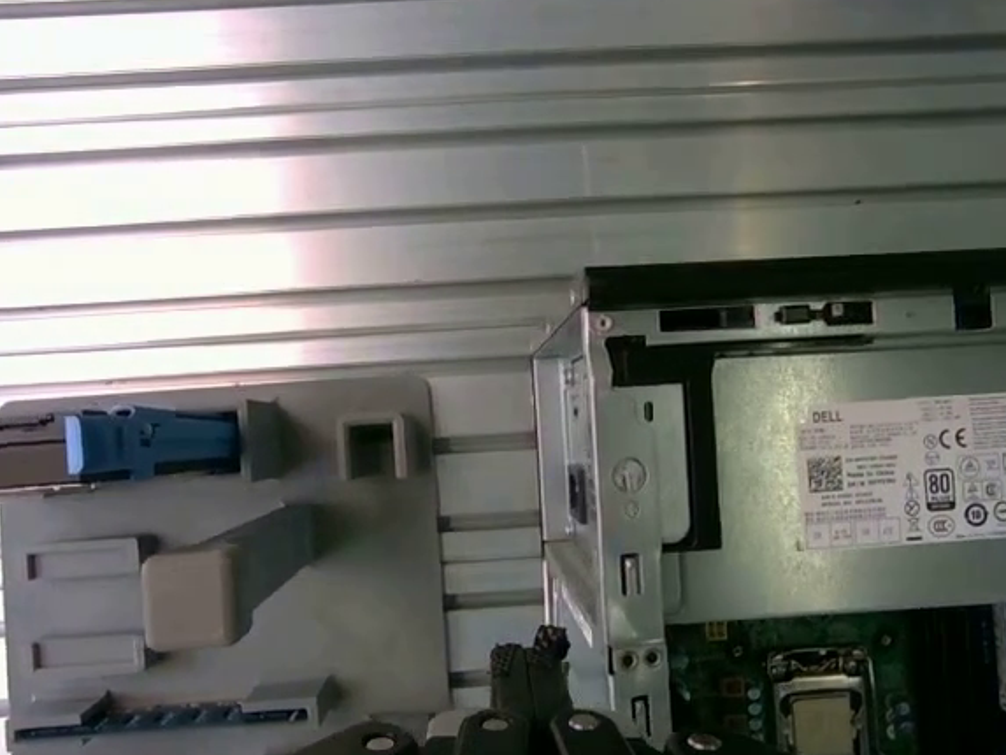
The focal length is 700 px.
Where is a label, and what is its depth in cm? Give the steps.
Position in the image: (912, 469)
Edges: (919, 400), (929, 543)
Size in pixels = sqrt((929 - 919)^2 + (543 - 400)^2) = 143 px
Actual size: about 4.2 cm
Depth = focal length * actual size / size in pixels = 700 * 4.2 / 143 = 20.6 cm
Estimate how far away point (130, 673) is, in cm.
33.7
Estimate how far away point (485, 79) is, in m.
0.360
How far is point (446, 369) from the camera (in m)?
0.357
